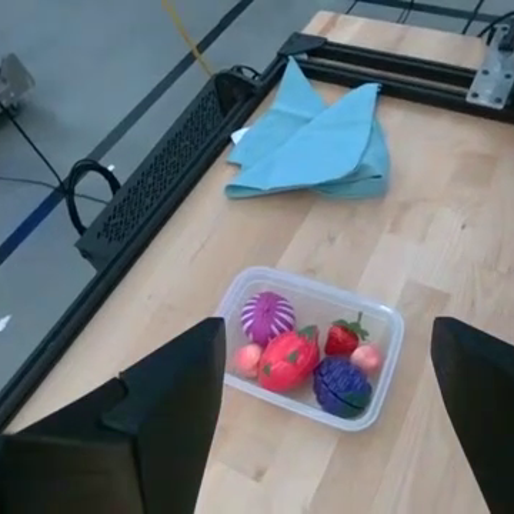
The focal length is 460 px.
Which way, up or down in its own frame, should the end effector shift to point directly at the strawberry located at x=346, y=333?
down

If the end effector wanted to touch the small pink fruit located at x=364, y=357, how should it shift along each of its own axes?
2.3 inches right / 7.0 inches down / 11.0 inches forward

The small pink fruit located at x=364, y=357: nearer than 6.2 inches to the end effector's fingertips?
no

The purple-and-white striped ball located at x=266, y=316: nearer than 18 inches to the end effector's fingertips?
yes

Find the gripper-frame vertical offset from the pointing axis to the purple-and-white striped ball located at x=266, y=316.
5.8 inches down

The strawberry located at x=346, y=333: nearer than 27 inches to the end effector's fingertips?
yes

